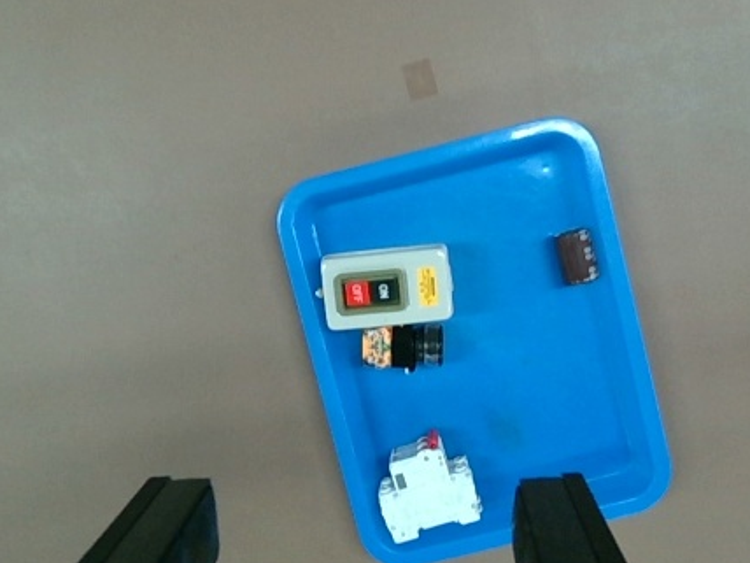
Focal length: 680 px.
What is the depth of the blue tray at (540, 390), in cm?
54.7
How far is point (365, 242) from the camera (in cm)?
57.0
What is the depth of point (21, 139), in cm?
56.8
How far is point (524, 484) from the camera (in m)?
0.175
